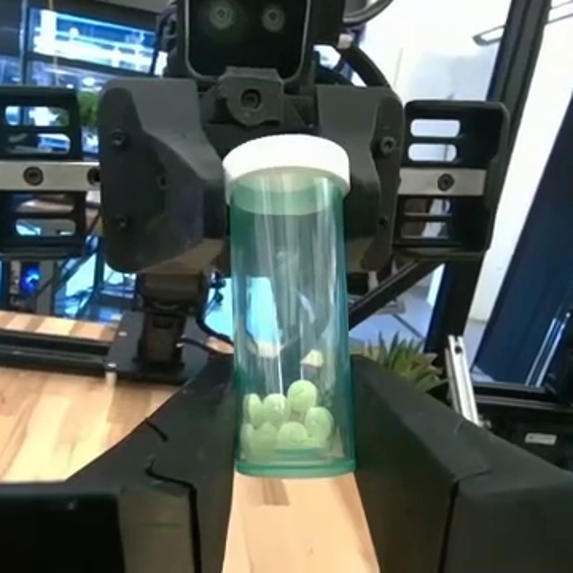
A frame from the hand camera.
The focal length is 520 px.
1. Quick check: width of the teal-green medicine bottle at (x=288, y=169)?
approx. 2.1 cm
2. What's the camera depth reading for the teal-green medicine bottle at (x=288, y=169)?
approx. 9.6 cm
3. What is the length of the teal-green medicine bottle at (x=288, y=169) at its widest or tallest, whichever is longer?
approx. 6.2 cm
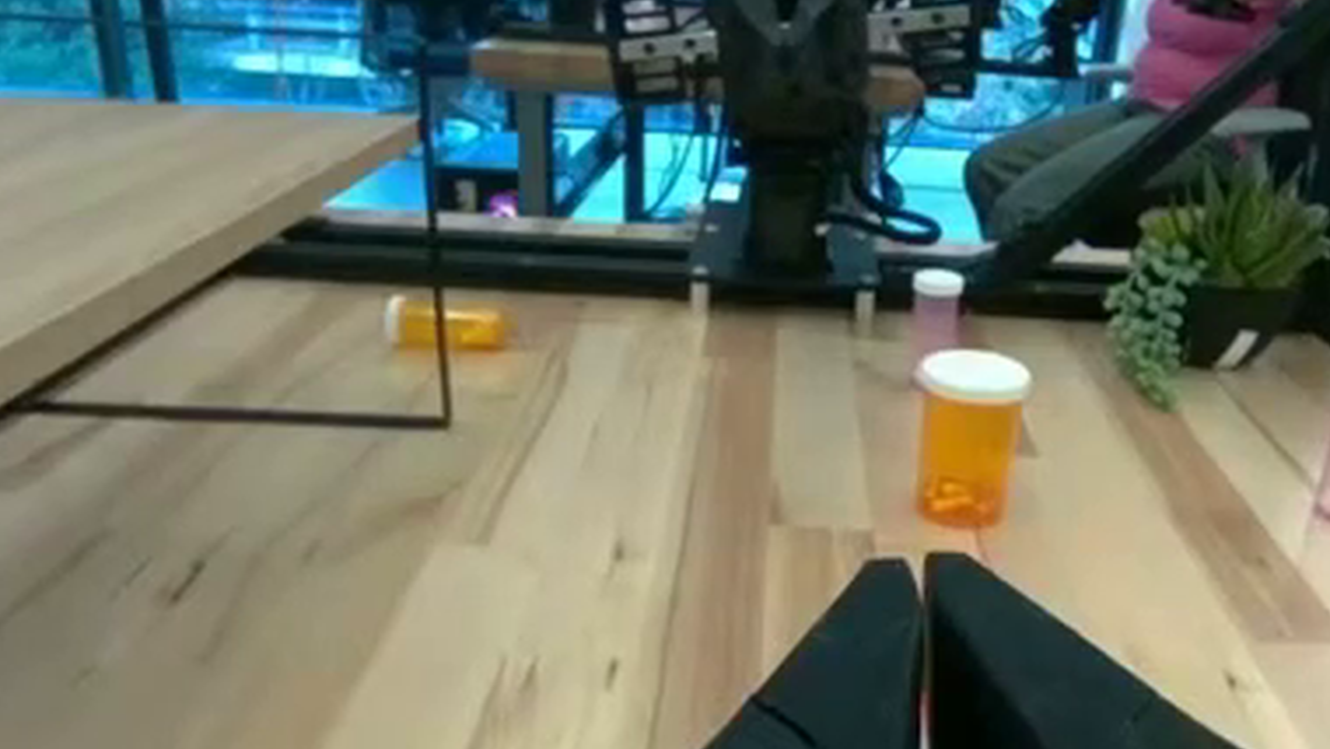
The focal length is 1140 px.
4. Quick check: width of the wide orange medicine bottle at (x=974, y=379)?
approx. 3.9 cm
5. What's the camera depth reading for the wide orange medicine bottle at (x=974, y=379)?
approx. 47.0 cm
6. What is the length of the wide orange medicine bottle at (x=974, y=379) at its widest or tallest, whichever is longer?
approx. 7.5 cm
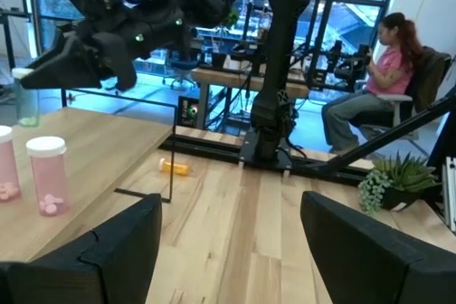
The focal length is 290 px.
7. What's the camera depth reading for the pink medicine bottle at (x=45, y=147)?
approx. 22.3 cm
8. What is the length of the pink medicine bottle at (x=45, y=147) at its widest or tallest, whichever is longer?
approx. 6.4 cm
